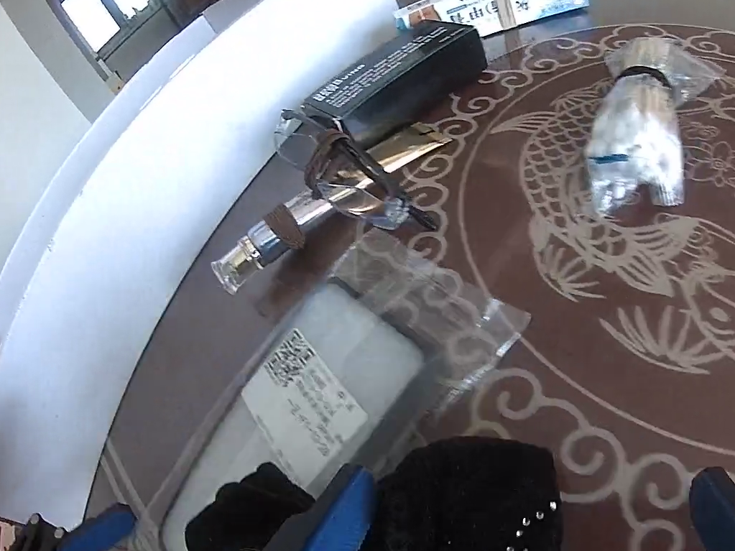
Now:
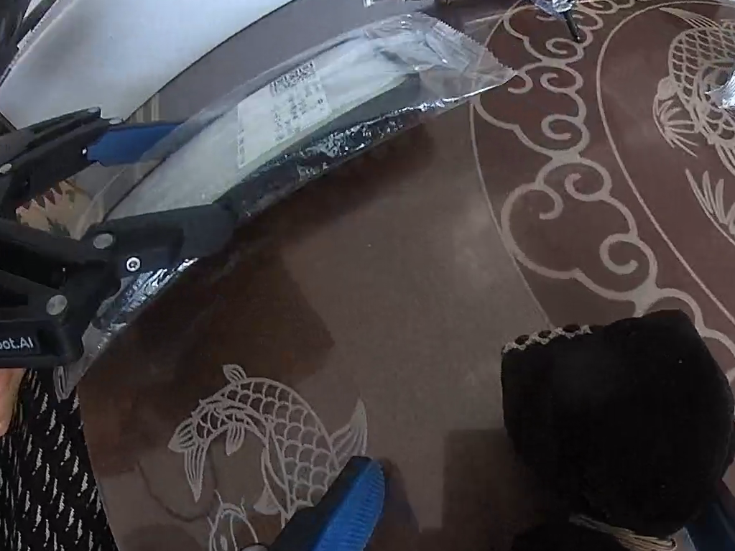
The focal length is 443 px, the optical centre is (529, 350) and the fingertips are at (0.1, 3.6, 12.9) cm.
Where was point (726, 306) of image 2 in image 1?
[701, 439]
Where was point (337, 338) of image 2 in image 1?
out of view
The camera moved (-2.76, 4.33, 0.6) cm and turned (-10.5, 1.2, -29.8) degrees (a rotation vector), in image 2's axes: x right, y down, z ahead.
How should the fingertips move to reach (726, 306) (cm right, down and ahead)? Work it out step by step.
Same point in image 1: (701, 439)
Lens distortion: too large to triangulate
Estimated depth: about 13.7 cm
Right of the camera: about 6.6 cm
Down from the camera: about -1.5 cm
Offset = (right, down, depth) - fingertips = (6.6, -1.5, 13.7) - (0.1, 3.6, 12.9) = (6.5, -5.1, 0.8) cm
Between the fingers? no
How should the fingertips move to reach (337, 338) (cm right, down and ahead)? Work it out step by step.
Same point in image 1: out of view, so can't triangulate
Estimated depth: about 13.2 cm
Right of the camera: about -6.1 cm
Down from the camera: about -0.4 cm
Offset = (right, down, depth) - fingertips = (-6.1, -0.4, 13.2) - (0.1, 3.6, 12.9) = (-6.2, -4.0, 0.3) cm
Between the fingers? no
